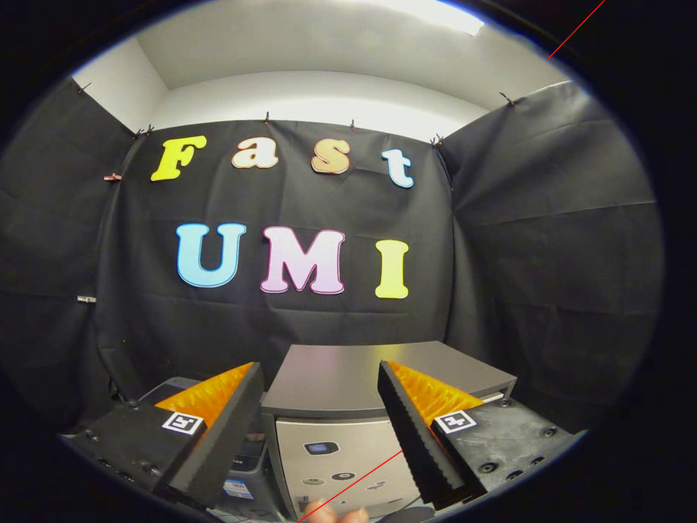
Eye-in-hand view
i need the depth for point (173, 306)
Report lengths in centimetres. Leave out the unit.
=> 78.6
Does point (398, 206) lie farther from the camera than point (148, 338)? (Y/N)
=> Y
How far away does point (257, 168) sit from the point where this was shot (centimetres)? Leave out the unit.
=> 100.5
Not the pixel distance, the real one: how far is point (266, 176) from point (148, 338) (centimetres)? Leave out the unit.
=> 103.2
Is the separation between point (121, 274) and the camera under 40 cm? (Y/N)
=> N
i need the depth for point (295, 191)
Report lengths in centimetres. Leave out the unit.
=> 103.2
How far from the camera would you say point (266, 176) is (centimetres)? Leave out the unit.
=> 101.0
